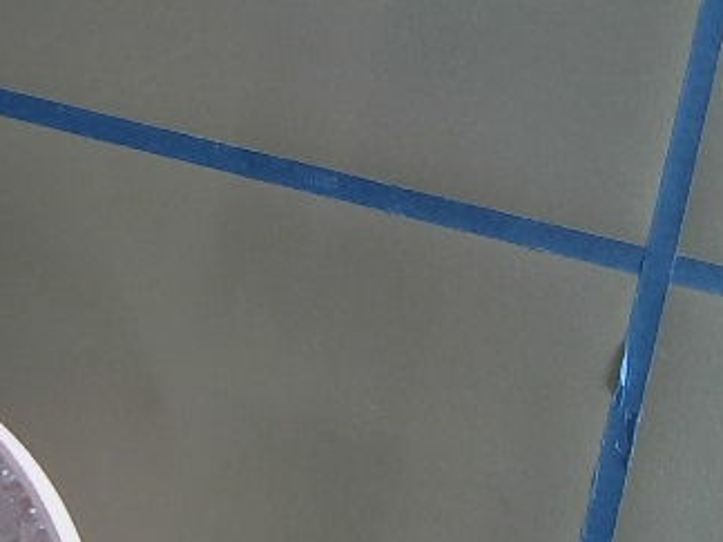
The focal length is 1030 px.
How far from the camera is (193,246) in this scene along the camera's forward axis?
36.8cm

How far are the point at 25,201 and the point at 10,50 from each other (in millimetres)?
59

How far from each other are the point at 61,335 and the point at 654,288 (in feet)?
0.69

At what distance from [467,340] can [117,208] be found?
13.4cm

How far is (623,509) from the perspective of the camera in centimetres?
35.5

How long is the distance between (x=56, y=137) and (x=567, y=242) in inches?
7.44

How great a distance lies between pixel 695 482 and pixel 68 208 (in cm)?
23.9

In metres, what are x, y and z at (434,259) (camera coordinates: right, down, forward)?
(0.026, -0.004, 0.367)

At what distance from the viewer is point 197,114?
37.5 cm

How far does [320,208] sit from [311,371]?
5.8 centimetres

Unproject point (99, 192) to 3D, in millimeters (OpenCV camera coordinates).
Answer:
(-95, -28, 371)

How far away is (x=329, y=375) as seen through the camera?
36.2 cm

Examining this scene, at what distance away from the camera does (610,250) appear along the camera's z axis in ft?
1.20

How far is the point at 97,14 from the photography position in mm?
380

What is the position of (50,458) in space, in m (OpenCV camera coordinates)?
(-0.109, 0.066, 0.359)

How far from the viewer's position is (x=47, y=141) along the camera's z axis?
0.37 metres

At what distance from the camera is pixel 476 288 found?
36.5 centimetres

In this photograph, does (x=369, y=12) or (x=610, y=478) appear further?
(x=369, y=12)

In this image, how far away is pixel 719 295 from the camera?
0.36 metres
